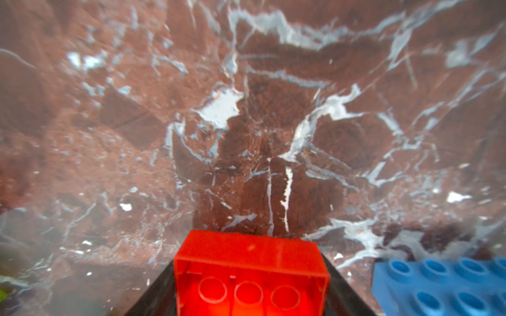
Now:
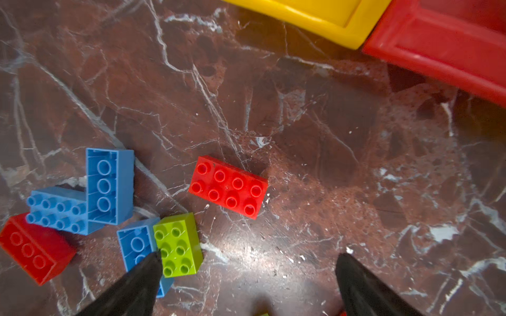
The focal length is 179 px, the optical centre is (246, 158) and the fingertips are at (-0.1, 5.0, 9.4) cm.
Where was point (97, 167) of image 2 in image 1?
out of view
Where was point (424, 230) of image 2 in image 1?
[193, 120]
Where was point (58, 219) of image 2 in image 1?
out of view
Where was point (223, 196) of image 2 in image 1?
out of view
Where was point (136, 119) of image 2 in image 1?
out of view
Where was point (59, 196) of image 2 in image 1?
out of view
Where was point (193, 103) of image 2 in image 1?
out of view
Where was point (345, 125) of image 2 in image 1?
out of view
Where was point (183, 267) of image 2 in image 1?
out of view
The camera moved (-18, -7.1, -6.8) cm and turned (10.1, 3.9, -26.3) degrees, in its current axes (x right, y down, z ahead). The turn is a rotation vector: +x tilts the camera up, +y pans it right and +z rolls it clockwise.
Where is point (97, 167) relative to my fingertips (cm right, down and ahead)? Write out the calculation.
Same point in image 1: out of view, so can't triangulate
Depth by eye ≈ 16.2 cm
Right of the camera = (x − centre x) × depth ÷ focal length = (97 − 246) × 16.2 ÷ 179 = -13.5 cm
Down from the camera = (y − centre y) × depth ÷ focal length = (167 − 158) × 16.2 ÷ 179 = 0.8 cm
Offset = (right, down, depth) − fingertips = (-13.5, 0.8, 16.2) − (-0.1, 5.0, 9.4) = (-13.4, -4.2, 6.8) cm
Between the fingers? no
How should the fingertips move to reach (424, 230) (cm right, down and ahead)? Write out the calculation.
Same point in image 1: (193, 120)
Lens distortion: small
Without the rotation = (193, 120) rotated by (-10.1, -3.9, 26.3) degrees = (197, 129)
Parallax in x = 197 − 424 = -227 px
Pixels from centre = 197 − 246 = -49 px
Depth = (focal length × move right − pixels from centre × move ahead) ÷ parallax = (179 × (-18) − (-49) × (-6.8)) ÷ (-227) = (-3222 − 333.2) ÷ (-227) = -3555.2 ÷ (-227) = 15.7 cm
Right of the camera ≈ 15.7 cm
Down from the camera ≈ 5.8 cm
Offset = (right, down, depth) − fingertips = (15.7, 5.8, 15.7) − (-0.1, 5.0, 9.4) = (15.8, 0.8, 6.3) cm
Between the fingers? no
